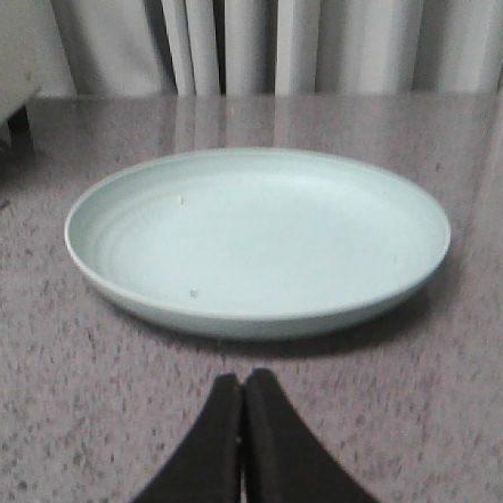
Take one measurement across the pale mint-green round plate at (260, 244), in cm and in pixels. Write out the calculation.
Actual size ≈ 18.5 cm
Opposite edges: (66, 244), (447, 244)
Size in the image = 447 - 66 = 381 px
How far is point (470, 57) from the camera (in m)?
0.656
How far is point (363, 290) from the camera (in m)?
0.276
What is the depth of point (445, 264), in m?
0.309
